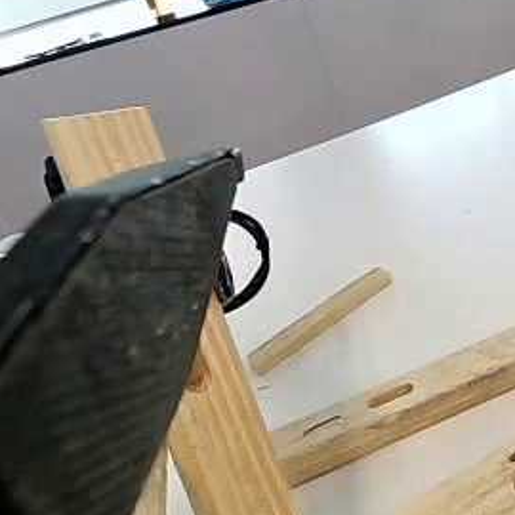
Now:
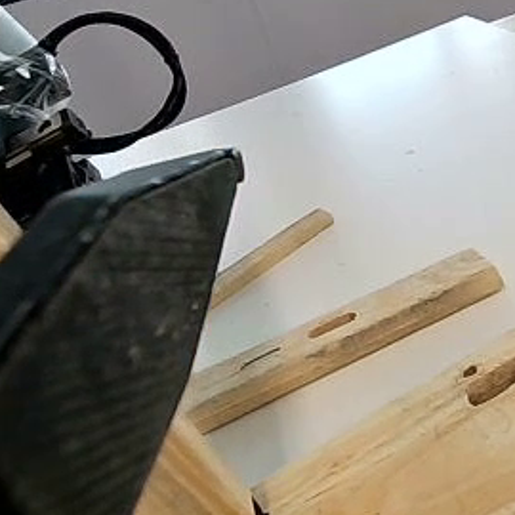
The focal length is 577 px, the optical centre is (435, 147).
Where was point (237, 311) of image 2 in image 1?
[298, 371]
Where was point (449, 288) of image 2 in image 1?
[505, 365]
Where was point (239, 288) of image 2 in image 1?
[300, 347]
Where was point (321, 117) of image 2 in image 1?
[380, 168]
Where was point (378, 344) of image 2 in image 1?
[433, 417]
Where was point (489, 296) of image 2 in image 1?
out of view
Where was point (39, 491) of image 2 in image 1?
on the gripper
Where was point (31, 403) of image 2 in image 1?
on the gripper
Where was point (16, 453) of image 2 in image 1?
on the gripper
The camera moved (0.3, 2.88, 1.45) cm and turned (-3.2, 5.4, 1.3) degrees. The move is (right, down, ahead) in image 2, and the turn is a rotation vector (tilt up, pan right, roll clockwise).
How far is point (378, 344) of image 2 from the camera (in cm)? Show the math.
Same point in image 1: (433, 417)
Lens distortion: small
With the camera's turn undone = (433, 417) rotated by (3.2, -5.4, -1.3) degrees = (385, 380)
Disparity in y = 380 - 344 = 36 px
Pixels from centre = 380 - 147 = 233 px
Depth = (focal length * move down - pixels from centre * move ahead) / disparity = (577 * 2.88 - 233 * 1.45) / 36 = (1661.76 - 337.85) / 36 = 1323.91 / 36 = 36.8 cm
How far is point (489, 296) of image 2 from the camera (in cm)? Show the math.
Same point in image 1: out of view, so can't triangulate
Depth by eye ~ 39.0 cm
